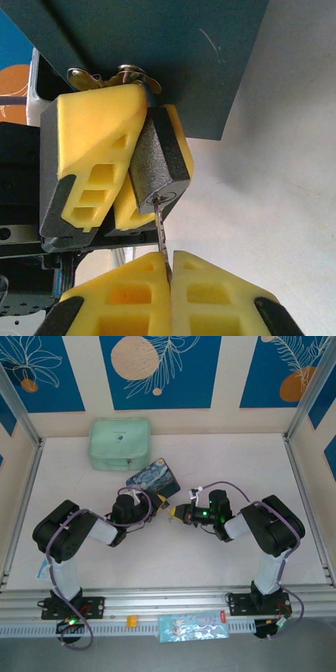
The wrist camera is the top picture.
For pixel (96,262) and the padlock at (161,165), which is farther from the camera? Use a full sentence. Of pixel (96,262) and the padlock at (161,165), the camera is farther from pixel (96,262).
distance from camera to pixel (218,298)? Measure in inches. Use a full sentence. Pixel (218,298) lies at roughly 2.9in from the camera.
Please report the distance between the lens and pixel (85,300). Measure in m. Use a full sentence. Pixel (85,300) sits 0.062m from the camera.
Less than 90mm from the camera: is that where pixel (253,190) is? No
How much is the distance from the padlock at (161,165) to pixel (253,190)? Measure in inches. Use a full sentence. distance from the padlock at (161,165) to pixel (253,190) is roughly 4.0in
